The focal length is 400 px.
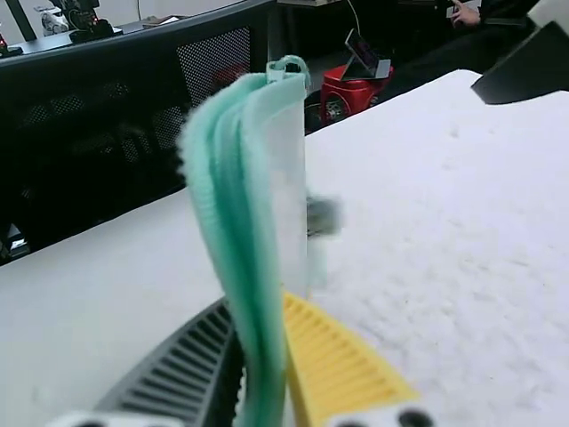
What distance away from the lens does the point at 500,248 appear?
1.153ft

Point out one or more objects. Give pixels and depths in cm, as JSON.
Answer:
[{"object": "teal pouch", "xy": [241, 205], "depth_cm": 10.8}]

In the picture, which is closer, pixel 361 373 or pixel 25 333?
pixel 361 373

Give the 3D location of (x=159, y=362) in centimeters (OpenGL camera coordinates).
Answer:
(-3.0, -3.5, -9.5)

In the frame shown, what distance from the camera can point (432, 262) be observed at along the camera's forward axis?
1.149ft

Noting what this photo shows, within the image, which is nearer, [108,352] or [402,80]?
[108,352]

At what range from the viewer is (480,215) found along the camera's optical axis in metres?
0.39

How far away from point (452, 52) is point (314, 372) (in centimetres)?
157.4

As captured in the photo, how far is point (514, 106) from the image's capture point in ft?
1.86

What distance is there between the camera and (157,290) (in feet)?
1.23

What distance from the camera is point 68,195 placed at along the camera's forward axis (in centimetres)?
60.3

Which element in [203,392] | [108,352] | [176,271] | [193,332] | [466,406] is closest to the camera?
[203,392]

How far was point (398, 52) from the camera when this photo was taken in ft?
6.39

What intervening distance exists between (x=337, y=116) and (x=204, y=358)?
185.1 cm

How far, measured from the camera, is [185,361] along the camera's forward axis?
96 mm

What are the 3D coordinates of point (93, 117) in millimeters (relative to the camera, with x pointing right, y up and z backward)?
(-251, 127, -527)

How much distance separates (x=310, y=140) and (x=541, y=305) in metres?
0.36

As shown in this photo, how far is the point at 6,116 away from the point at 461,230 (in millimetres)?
514
